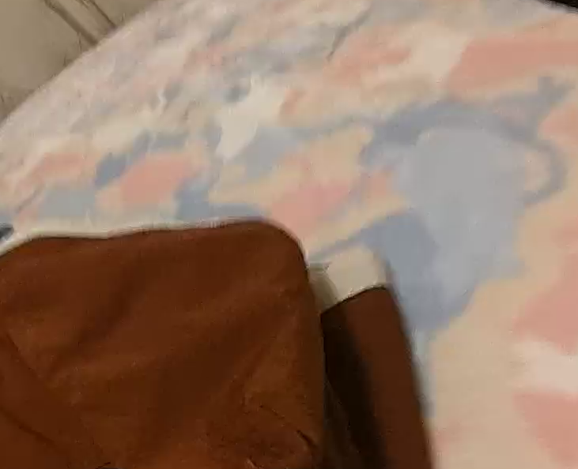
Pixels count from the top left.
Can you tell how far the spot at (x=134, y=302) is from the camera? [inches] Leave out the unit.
10
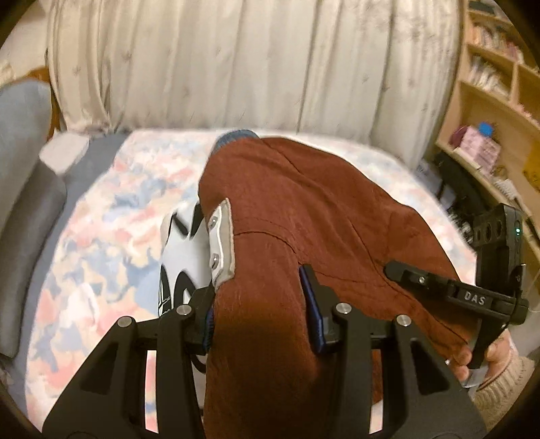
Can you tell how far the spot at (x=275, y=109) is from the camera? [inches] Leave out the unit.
41
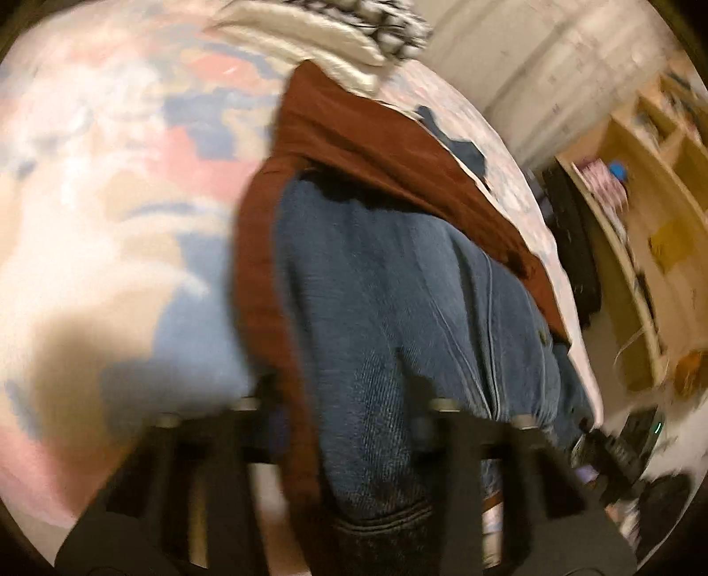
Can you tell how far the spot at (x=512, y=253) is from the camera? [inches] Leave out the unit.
12
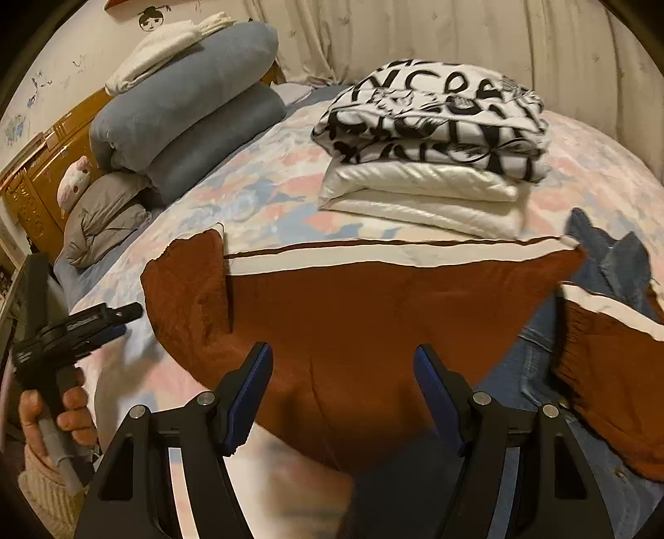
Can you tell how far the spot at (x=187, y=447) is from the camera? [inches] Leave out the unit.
2
